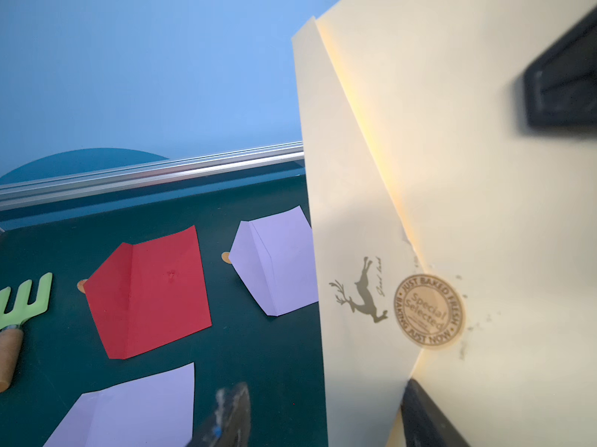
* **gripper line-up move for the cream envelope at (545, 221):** 62 millimeters right and 61 millimeters up
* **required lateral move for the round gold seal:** Right
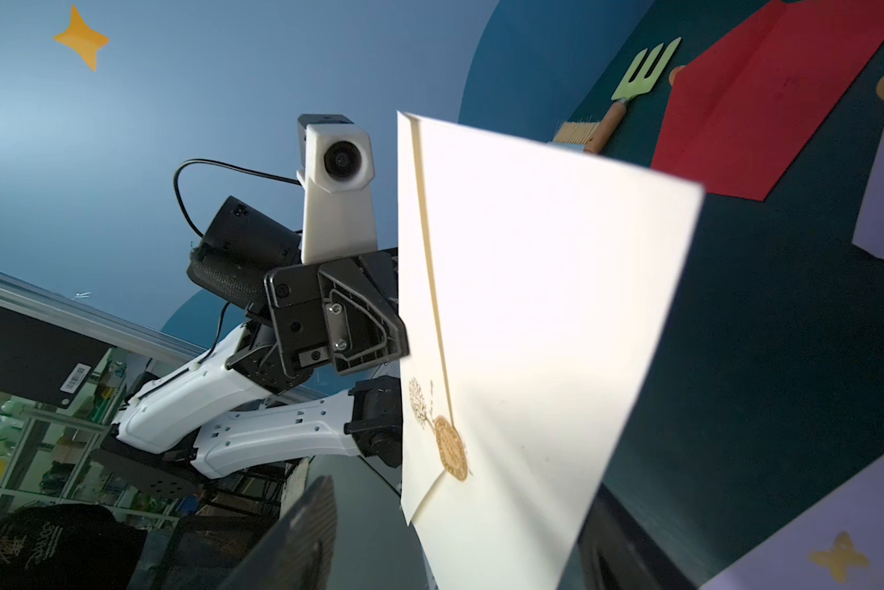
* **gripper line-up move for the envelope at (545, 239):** 19 millimeters right and 66 millimeters up
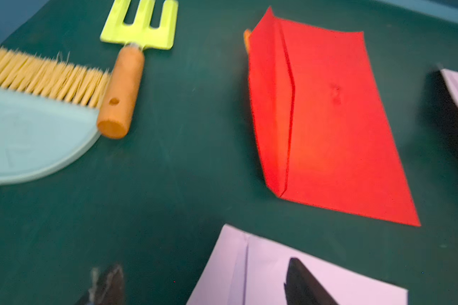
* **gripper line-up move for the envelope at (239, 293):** 20 millimeters right and 56 millimeters down
